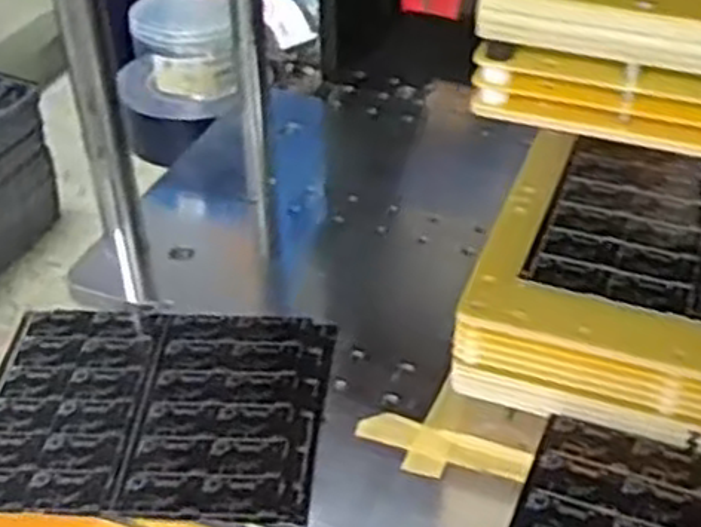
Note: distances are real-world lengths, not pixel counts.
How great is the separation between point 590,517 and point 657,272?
4.85 inches

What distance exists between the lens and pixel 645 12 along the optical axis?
1.140 ft

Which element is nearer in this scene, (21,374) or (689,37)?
(689,37)

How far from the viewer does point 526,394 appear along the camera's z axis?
0.46 meters

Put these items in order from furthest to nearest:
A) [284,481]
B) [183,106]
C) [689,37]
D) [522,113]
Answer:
1. [183,106]
2. [284,481]
3. [522,113]
4. [689,37]

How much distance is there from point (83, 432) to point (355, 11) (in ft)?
1.30

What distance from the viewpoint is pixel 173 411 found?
1.692 feet

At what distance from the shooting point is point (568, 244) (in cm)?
47.6

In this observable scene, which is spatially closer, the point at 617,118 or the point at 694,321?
the point at 617,118

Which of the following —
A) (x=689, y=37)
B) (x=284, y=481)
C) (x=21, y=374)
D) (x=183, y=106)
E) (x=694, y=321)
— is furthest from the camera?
(x=183, y=106)

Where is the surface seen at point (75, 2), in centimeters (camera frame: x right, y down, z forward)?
(-13.7, -13.0, 51.2)

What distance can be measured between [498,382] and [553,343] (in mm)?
38

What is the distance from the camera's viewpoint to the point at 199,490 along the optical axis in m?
0.48

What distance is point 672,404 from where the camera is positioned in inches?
17.11

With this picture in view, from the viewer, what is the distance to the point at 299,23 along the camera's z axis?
0.85 m

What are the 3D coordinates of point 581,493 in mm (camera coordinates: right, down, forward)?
(99, 98, 418)

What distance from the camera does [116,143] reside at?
57.1cm

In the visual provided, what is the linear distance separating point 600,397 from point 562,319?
0.04 m

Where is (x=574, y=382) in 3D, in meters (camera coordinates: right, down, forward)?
(0.101, 0.054, 0.446)

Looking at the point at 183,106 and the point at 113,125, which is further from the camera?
the point at 183,106

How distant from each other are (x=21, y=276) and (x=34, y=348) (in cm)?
18.8

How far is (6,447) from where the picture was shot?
49.6cm

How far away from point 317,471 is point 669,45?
0.26m
